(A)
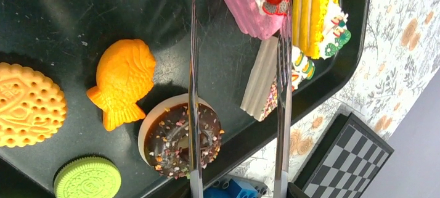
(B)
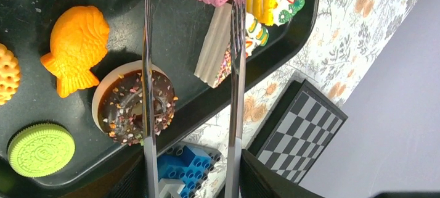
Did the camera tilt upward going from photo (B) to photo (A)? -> yes
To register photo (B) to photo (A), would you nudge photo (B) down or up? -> down
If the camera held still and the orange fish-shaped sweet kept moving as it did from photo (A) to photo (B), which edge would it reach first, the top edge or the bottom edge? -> the top edge
